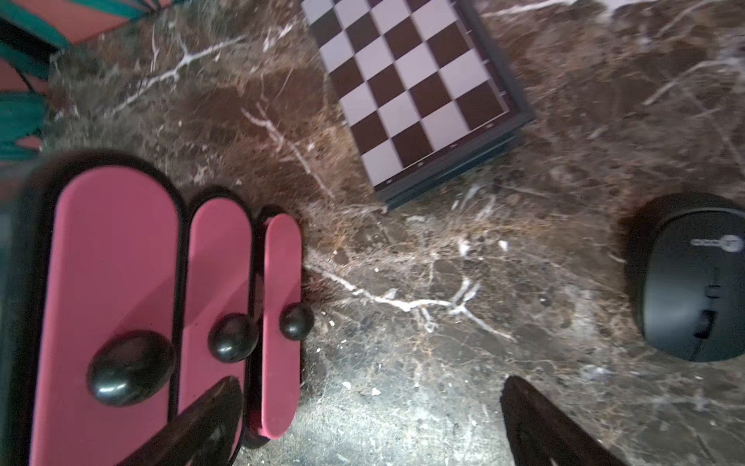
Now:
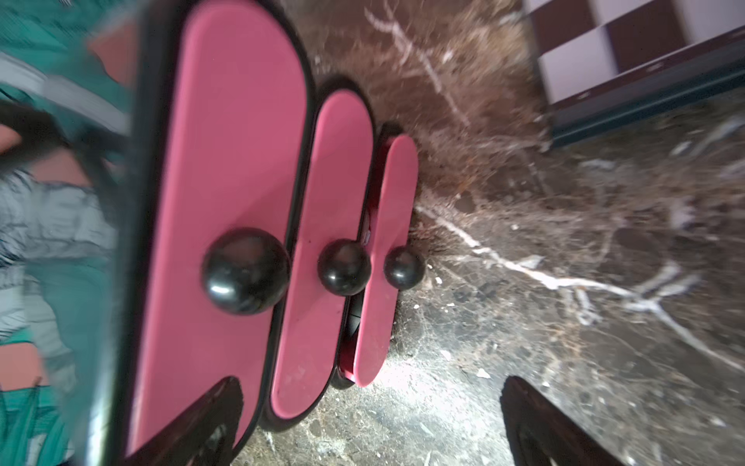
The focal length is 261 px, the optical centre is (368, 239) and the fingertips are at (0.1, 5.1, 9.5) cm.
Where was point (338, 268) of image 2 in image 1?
[226, 340]
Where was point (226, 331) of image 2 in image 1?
[119, 422]
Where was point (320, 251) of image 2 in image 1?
[209, 329]
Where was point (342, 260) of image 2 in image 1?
[228, 333]
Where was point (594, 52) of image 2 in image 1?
[389, 154]
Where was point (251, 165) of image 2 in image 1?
[130, 280]
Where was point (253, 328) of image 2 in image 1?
[147, 413]
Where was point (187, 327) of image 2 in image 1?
[79, 428]
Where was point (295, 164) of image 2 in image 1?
[174, 266]
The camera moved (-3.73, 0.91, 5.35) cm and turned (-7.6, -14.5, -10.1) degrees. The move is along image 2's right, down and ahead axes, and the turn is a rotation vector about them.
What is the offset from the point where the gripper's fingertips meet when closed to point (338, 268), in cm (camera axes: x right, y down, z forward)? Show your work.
Match in image 1: (226, 340)
Lens distortion: small
Without the rotation = (226, 340) rotated by (7.6, 14.5, 10.1) degrees = (295, 277)
Parallax in x = 295 − 338 = -43 px
Pixels from centre = 295 − 368 = -73 px
Depth = (focal length × move right − pixels from centre × move ahead) / parallax = (261 × (-3.73) − (-73) × 5.35) / (-43) = (-973.53 − (-390.55)) / (-43) = -582.98 / (-43) = 13.6 cm
Right of the camera = (x − centre x) × depth / focal length = (338 − 368) × 13.6 / 261 = -1.6 cm
Down from the camera = (y − centre y) × depth / focal length = (268 − 239) × 13.6 / 261 = 1.5 cm
Offset = (right, down, depth) − fingertips = (-1.6, 1.5, 13.6) − (0.1, 5.1, 9.5) = (-1.7, -3.6, 4.1) cm
Between the fingers? no
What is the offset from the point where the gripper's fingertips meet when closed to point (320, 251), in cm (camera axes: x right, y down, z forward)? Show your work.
Match in image 1: (209, 329)
Lens distortion: small
Without the rotation = (209, 329) rotated by (7.6, 14.5, 10.1) degrees = (283, 264)
Parallax in x = 283 − 320 = -37 px
Pixels from centre = 283 − 368 = -85 px
Depth = (focal length × move right − pixels from centre × move ahead) / parallax = (261 × (-3.73) − (-85) × 5.35) / (-37) = (-973.53 − (-454.75)) / (-37) = -518.78 / (-37) = 14.0 cm
Right of the camera = (x − centre x) × depth / focal length = (320 − 368) × 14.0 / 261 = -2.6 cm
Down from the camera = (y − centre y) × depth / focal length = (251 − 239) × 14.0 / 261 = 0.6 cm
Offset = (right, down, depth) − fingertips = (-2.6, 0.6, 14.0) − (0.1, 5.1, 9.5) = (-2.7, -4.5, 4.5) cm
Between the fingers? no
